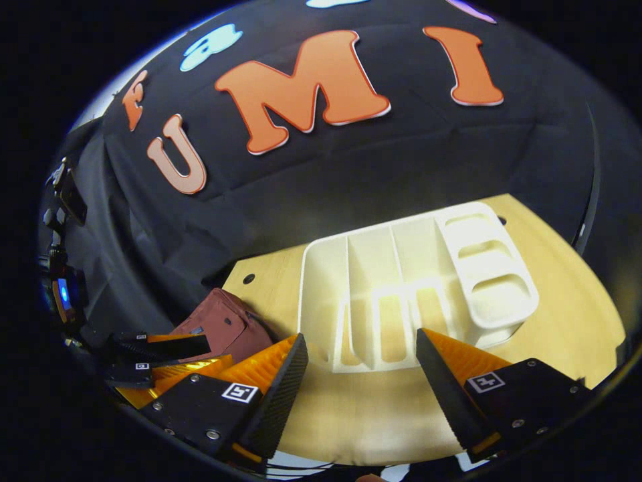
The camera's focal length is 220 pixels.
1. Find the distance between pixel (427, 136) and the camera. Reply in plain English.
The photo places pixel (427, 136) at a depth of 17.0 inches.
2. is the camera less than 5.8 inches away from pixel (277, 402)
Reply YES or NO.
YES.
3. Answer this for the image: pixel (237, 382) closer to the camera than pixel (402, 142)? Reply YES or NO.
YES.
